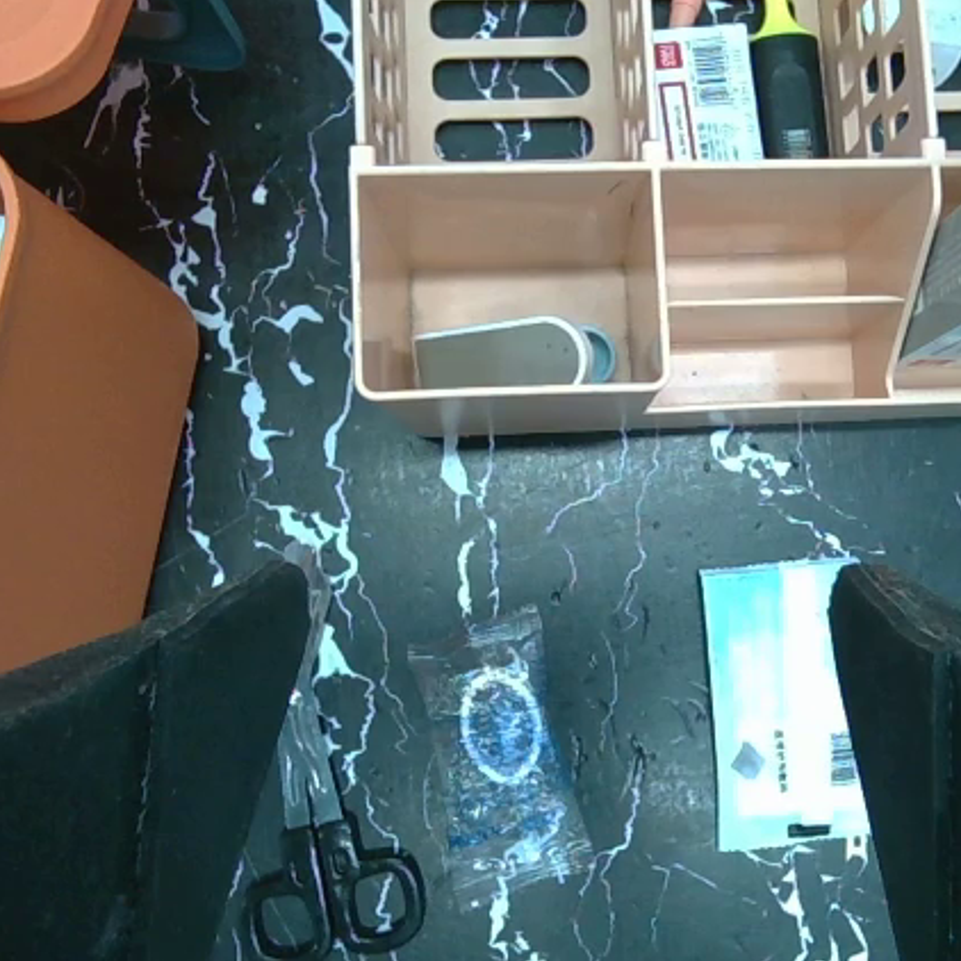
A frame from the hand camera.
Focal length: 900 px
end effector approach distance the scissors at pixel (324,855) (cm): 1.5
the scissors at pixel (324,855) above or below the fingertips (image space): below
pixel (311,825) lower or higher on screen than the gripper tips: lower
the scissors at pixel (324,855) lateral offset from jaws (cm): left by 9.3
